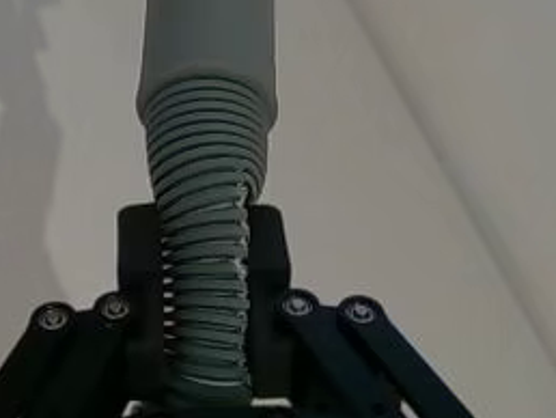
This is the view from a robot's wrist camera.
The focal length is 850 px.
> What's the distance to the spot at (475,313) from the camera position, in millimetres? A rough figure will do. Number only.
524
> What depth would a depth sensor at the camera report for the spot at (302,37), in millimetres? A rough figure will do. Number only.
560
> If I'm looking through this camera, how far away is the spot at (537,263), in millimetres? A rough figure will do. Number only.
568
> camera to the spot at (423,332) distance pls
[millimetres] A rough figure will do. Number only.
494
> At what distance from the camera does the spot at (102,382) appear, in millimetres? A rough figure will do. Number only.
143
